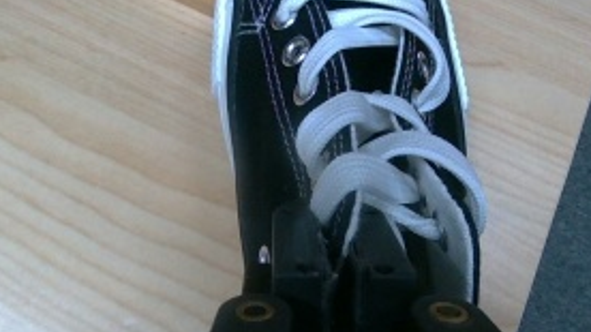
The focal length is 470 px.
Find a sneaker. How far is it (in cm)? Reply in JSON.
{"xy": [339, 91], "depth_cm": 14.3}
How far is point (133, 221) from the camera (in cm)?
17.4
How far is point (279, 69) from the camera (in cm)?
14.7
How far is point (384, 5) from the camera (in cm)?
15.8
